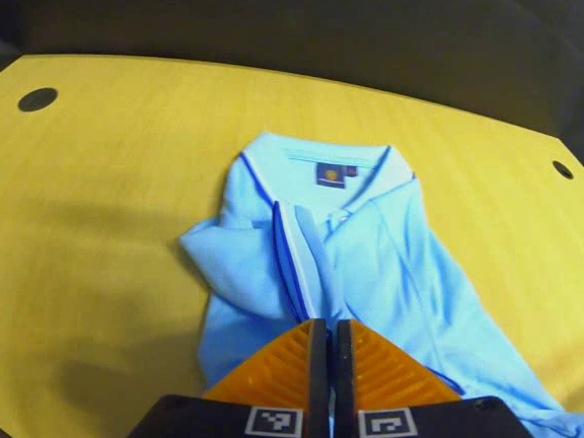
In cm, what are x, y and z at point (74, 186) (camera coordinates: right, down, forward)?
(-19.0, -2.4, 23.5)

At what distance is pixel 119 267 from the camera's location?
0.20 m

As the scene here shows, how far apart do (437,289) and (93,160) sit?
0.33m

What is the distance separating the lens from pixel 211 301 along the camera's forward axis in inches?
7.99

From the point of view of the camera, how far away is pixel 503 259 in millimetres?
273

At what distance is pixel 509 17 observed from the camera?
10.85 inches

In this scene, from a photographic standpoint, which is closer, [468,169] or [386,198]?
[386,198]

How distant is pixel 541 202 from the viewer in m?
0.35

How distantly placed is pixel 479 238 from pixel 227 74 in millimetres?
387

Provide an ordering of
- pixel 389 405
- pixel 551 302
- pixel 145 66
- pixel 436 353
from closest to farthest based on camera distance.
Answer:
pixel 389 405 → pixel 436 353 → pixel 551 302 → pixel 145 66

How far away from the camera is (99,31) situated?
31.9cm

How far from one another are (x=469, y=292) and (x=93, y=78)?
0.51 m

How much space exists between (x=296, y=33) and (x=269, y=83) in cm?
8.5

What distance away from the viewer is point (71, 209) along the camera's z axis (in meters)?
0.22

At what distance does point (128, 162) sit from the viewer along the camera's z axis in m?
0.27

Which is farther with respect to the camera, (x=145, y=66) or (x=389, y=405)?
(x=145, y=66)

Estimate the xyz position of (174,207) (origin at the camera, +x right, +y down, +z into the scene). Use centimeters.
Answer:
(-9.3, -0.8, 24.6)
